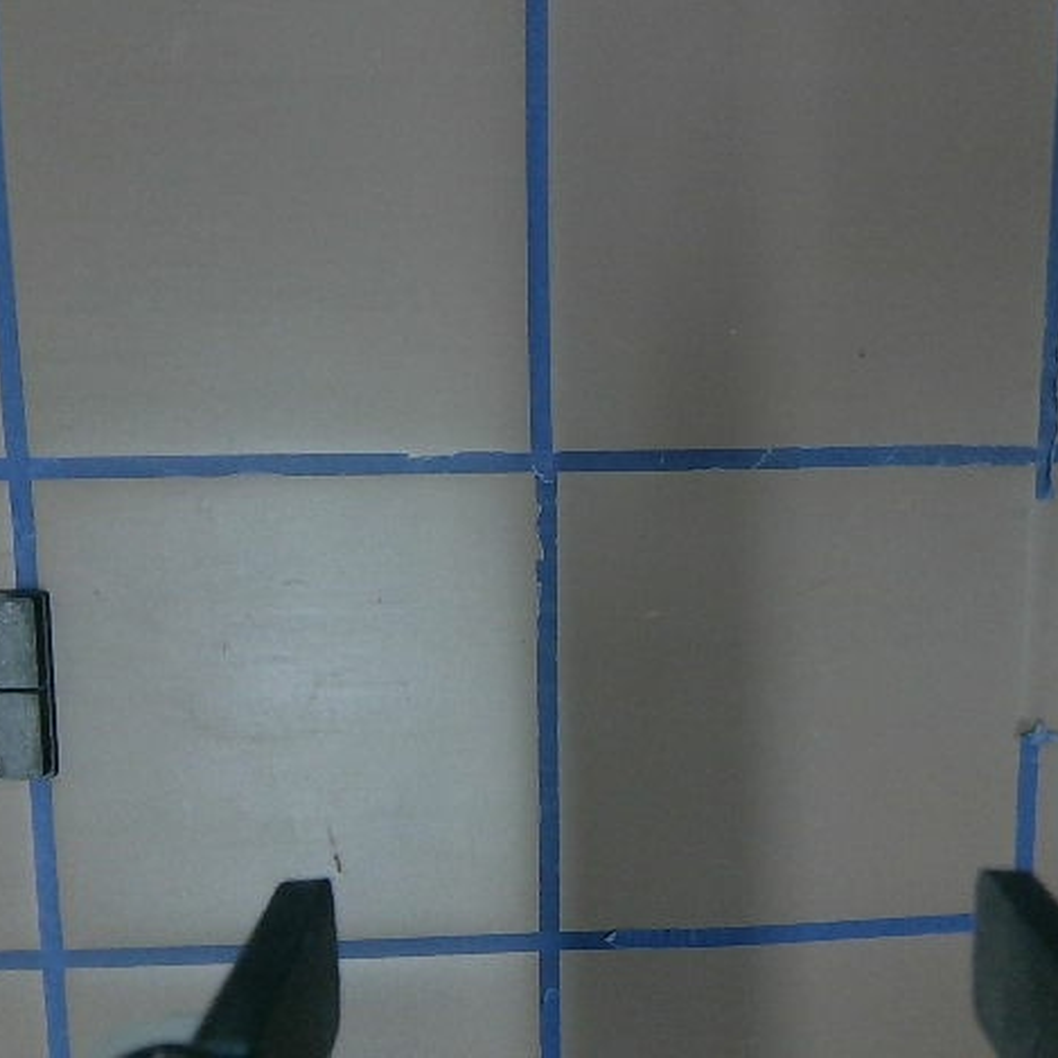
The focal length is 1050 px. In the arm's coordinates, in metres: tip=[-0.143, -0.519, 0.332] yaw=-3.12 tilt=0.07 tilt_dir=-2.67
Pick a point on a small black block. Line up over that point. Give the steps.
Small black block: at (10, 682)
Spot straight below the gripper: (553, 584)
Gap right in the picture ≈ -0.252 m
Gap up in the picture ≈ -0.039 m
Picture right, in the arm's axes = (cos(yaw), sin(yaw)) = (cos(-3.12), sin(-3.12)) = (-1.000, -0.022)
Picture up, in the arm's axes = (-sin(yaw), cos(yaw)) = (0.022, -1.000)
Move = gap right × picture right + gap up × picture up = -0.252 × (-1.000, -0.022) + (-0.039) × (0.022, -1.000) = (0.251, 0.045) m
Goal = tip + move = (-0.143, -0.519) + (0.251, 0.045) = (0.108, -0.474) m
Distance to move = √(0.251² + 0.045²) = 0.255 m
Lined up to begin with (within 0.02 m)? 0.255 ≥ 0.02, so no
